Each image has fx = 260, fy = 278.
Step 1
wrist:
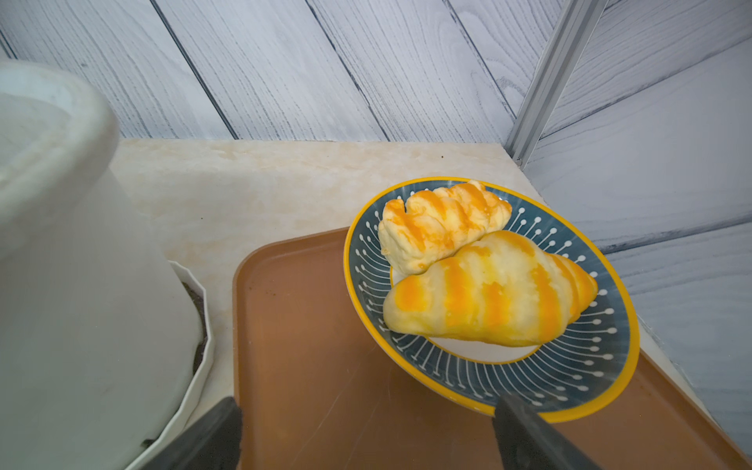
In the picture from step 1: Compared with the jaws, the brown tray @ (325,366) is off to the left.
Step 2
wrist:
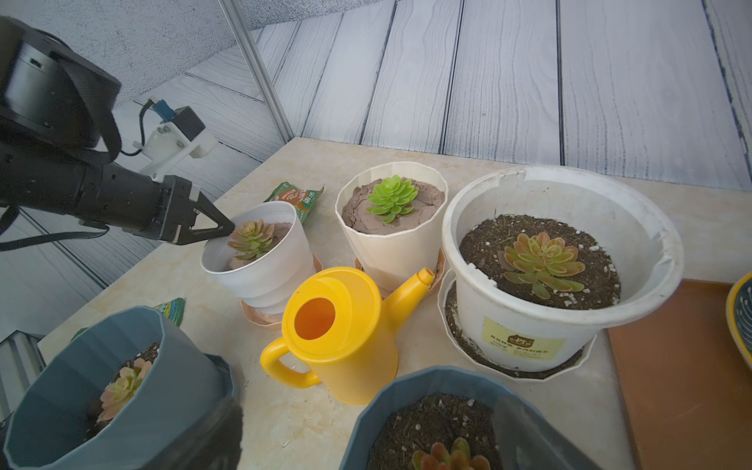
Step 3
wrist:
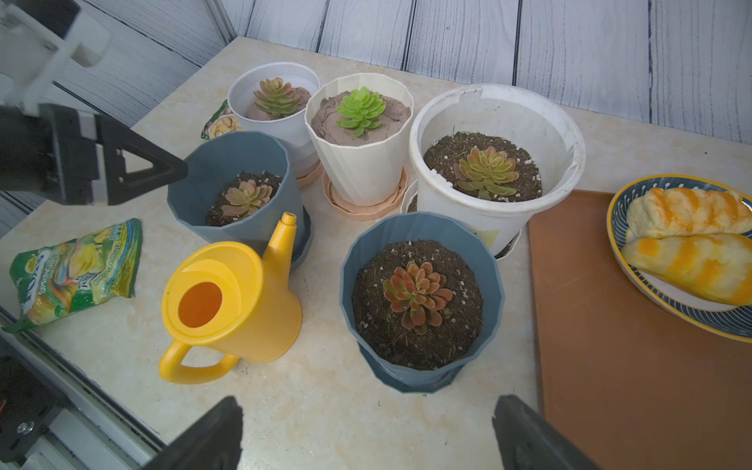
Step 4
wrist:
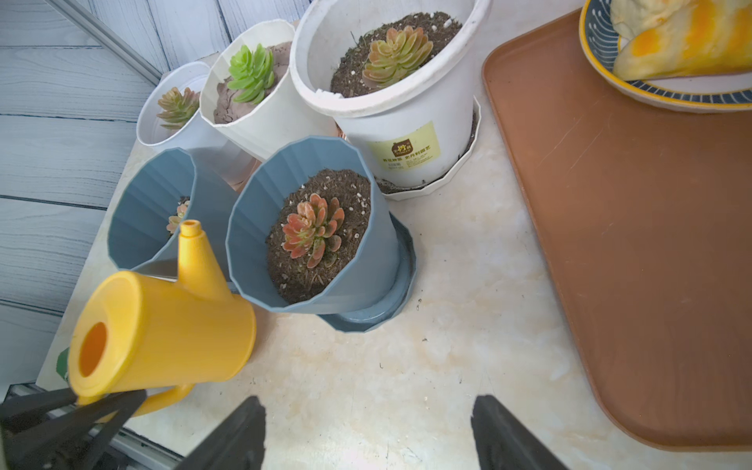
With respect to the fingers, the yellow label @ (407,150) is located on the right.
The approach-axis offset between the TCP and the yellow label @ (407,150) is 7.6 inches.
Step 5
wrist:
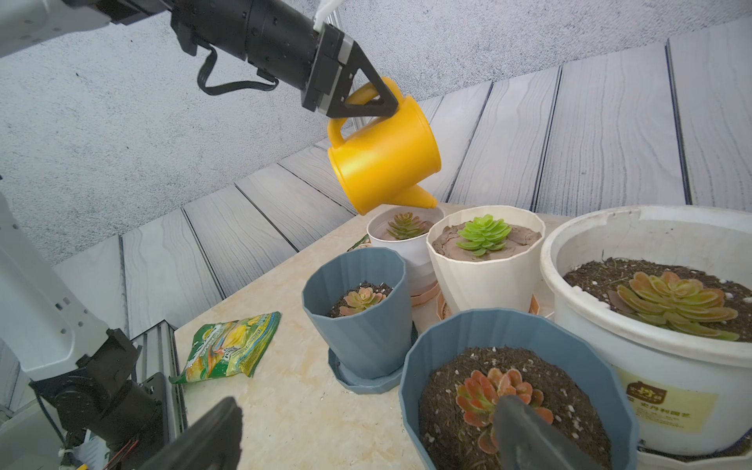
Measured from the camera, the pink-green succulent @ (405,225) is 16.7 inches away.
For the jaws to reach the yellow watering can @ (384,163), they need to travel 0.5 inches to the right, 1.4 inches up and 10.1 inches forward.
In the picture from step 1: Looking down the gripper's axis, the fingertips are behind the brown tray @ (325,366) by 2.4 inches.
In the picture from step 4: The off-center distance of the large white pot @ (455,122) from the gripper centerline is 3.0 inches to the right.
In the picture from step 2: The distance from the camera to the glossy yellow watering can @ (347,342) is 8.6 inches.
